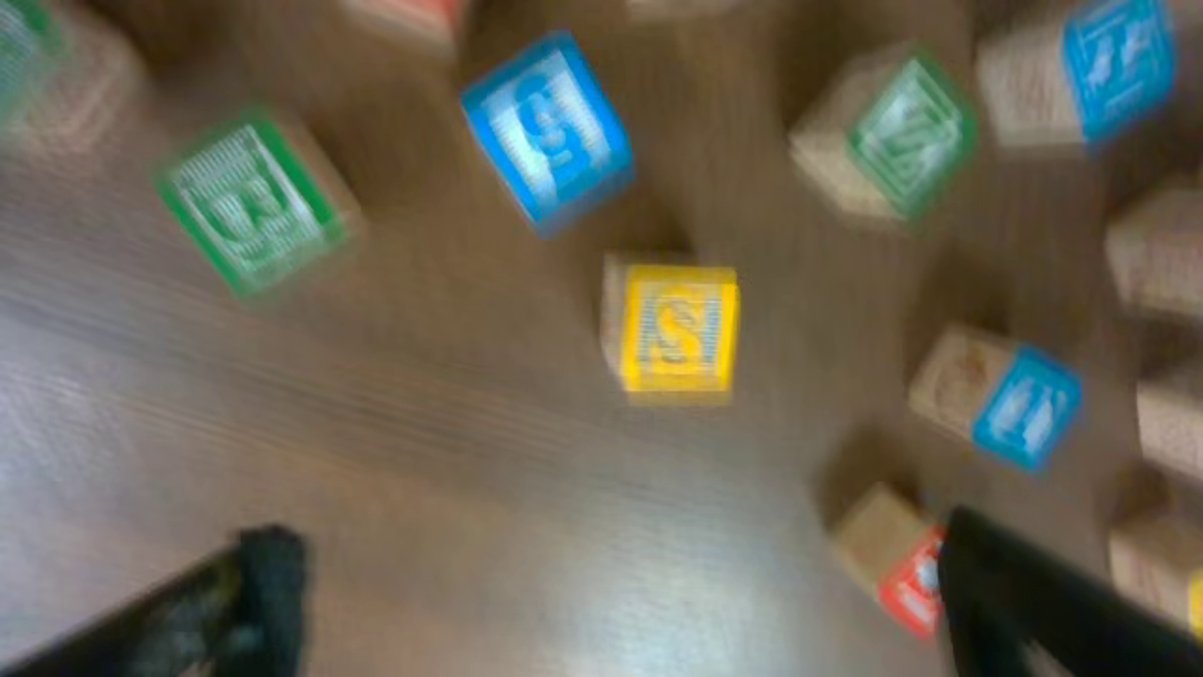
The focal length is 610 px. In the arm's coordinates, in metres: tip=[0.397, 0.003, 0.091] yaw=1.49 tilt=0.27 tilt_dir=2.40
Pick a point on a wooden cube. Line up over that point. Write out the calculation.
Wooden cube: at (888, 542)
Spot straight below the gripper: (545, 372)
Error right in the picture ≈ 0.113 m
Error up in the picture ≈ -0.060 m
Picture right, in the arm's axes = (cos(yaw), sin(yaw)) = (cos(1.49), sin(1.49)) = (0.081, 0.997)
Picture up, in the arm's axes = (-sin(yaw), cos(yaw)) = (-0.997, 0.081)
Move = error right · picture right + error up · picture up = 0.113 · (0.081, 0.997) + (-0.060) · (-0.997, 0.081) = (0.069, 0.108) m
New position = tip + move = (0.397, 0.003) + (0.069, 0.108) = (0.466, 0.111) m
Length of the move = √(0.069² + 0.108²) = 0.128 m
Already lined up (within 0.02 m)? 0.128 ≥ 0.02, so no
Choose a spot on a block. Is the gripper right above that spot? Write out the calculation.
Block: at (546, 125)
Spot straight below the gripper: (545, 372)
Error right in the picture ≈ -0.002 m
Error up in the picture ≈ 0.070 m
Picture right, in the arm's axes = (cos(yaw), sin(yaw)) = (cos(1.49), sin(1.49)) = (0.081, 0.997)
Picture up, in the arm's axes = (-sin(yaw), cos(yaw)) = (-0.997, 0.081)
Move = error right · picture right + error up · picture up = -0.002 · (0.081, 0.997) + 0.070 · (-0.997, 0.081) = (-0.070, 0.004) m
New position = tip + move = (0.397, 0.003) + (-0.070, 0.004) = (0.327, 0.007) m
Length of the move = √((-0.070)² + 0.004²) = 0.070 m
Lined up (within 0.02 m)? 0.070 ≥ 0.02, so no
